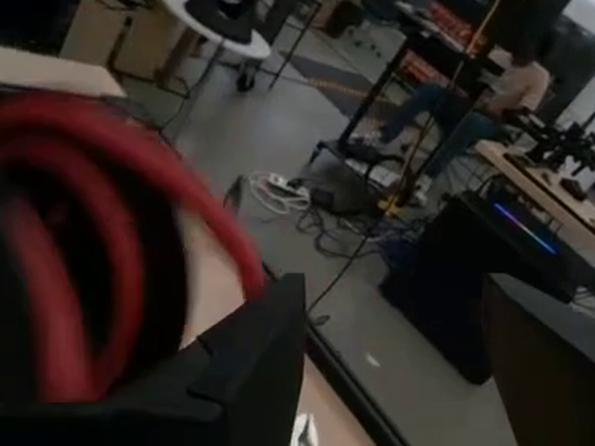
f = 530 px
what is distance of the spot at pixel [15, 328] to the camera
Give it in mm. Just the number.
76
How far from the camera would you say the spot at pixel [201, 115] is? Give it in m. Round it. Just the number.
2.72
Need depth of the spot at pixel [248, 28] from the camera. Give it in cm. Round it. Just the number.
181
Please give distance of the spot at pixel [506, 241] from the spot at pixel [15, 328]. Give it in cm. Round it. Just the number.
207
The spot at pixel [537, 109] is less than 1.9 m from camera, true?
Nope
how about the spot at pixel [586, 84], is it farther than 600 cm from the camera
Nope
